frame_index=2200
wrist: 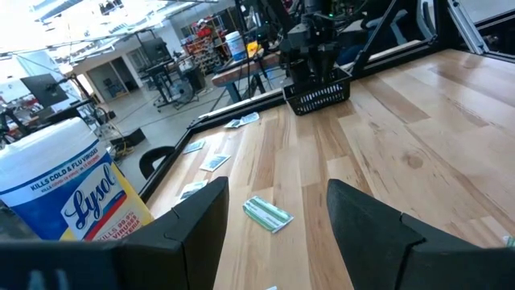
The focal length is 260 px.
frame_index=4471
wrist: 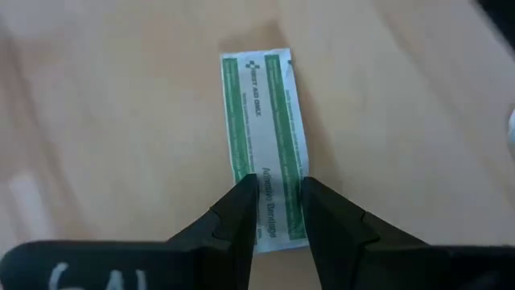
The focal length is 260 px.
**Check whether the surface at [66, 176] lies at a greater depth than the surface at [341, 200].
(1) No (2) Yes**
2

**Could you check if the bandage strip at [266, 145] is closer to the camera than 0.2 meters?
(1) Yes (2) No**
1

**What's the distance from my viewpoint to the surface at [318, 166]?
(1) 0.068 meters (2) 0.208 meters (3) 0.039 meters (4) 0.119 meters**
4

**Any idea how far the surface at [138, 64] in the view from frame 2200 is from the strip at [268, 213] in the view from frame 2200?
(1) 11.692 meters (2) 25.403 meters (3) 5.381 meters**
3

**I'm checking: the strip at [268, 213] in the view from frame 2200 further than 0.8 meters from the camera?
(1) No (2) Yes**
1

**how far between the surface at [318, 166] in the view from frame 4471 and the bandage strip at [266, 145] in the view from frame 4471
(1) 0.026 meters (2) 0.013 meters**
1

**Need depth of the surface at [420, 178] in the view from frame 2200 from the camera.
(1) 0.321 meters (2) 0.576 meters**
1

